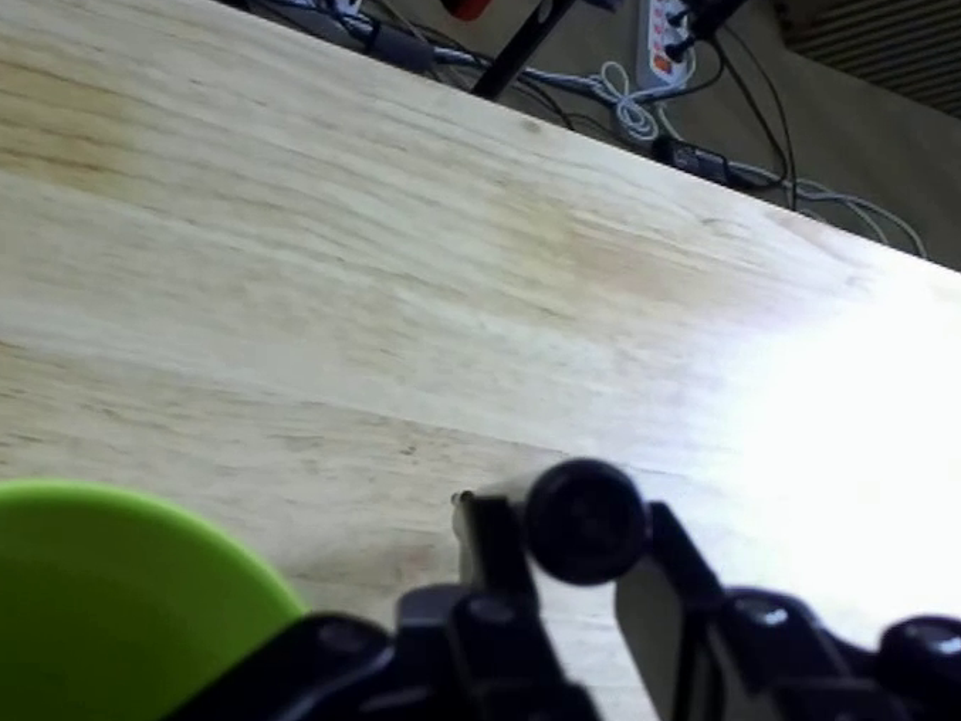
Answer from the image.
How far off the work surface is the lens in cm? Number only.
23

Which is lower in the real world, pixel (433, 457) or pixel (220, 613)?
pixel (433, 457)

